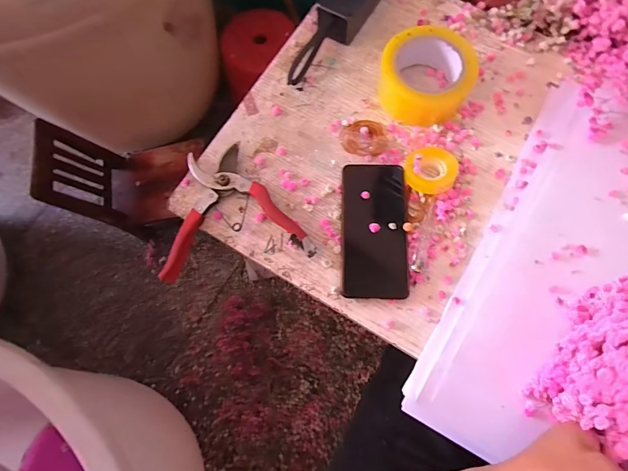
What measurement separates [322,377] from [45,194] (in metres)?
0.78

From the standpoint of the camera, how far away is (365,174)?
1.465ft

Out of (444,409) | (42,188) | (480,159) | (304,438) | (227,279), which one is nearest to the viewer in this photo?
(444,409)

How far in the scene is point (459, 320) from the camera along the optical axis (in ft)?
1.29

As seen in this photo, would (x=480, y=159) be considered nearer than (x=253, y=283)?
Yes

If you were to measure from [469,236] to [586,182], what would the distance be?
0.511ft

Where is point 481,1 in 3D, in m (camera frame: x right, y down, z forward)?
(0.243, -0.338, 0.526)

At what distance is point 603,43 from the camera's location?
1.562ft

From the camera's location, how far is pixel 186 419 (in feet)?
3.06

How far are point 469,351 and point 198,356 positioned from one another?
801 millimetres

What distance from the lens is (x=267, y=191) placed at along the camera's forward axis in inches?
17.37

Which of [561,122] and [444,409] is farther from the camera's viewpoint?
[561,122]

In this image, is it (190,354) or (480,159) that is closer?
(480,159)

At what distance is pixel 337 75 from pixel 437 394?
0.41 meters

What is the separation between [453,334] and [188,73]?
1.07 meters

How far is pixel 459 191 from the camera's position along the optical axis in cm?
44.0

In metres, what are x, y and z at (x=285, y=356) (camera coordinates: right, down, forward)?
(-0.076, 0.326, 0.981)

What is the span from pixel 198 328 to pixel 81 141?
1.855 feet

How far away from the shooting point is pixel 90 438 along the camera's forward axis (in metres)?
0.40

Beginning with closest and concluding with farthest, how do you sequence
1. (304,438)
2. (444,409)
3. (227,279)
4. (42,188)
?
(444,409) < (42,188) < (304,438) < (227,279)

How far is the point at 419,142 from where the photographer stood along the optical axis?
1.518ft

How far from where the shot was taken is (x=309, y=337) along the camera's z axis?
988 mm

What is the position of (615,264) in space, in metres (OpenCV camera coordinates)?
(0.339, 0.033, 0.409)
